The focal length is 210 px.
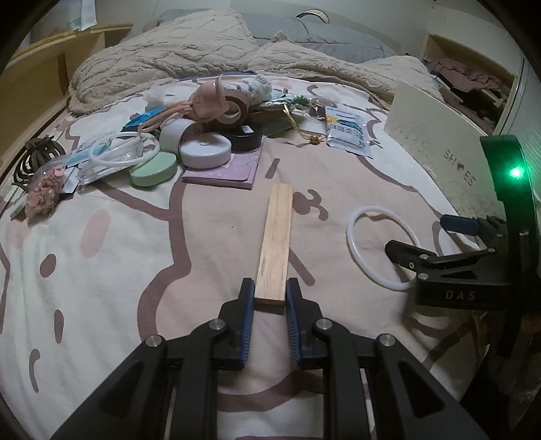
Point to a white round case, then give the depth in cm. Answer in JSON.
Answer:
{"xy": [204, 152], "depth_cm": 17.4}

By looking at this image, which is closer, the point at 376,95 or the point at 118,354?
the point at 118,354

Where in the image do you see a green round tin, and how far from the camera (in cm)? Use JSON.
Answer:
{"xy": [154, 173], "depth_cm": 15.6}

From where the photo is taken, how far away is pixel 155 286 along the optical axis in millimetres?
110

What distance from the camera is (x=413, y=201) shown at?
7.61 inches

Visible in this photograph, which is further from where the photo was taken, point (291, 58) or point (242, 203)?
point (291, 58)

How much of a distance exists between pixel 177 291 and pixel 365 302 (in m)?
0.118

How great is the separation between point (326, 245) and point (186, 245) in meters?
0.097

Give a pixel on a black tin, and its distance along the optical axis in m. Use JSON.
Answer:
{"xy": [247, 136], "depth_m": 0.200}

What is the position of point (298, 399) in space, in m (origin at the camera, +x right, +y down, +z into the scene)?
(0.015, 0.085, 0.080)

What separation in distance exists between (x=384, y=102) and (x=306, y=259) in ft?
1.777

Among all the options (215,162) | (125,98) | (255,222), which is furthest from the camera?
(125,98)

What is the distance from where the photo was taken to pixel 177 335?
0.301 ft

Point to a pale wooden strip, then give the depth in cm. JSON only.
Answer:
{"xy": [276, 238], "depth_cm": 13.6}

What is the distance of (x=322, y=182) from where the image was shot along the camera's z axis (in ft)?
0.621

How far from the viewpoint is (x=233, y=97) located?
6.96 inches

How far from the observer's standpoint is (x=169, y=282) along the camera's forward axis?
114 mm

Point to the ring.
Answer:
(381, 247)

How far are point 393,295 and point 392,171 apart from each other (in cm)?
17.4

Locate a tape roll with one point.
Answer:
(231, 109)

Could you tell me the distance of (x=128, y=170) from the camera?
169 millimetres

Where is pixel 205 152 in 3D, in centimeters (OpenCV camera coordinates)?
(-5.8, -7.3, 17.4)

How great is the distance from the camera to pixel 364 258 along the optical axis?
0.465ft
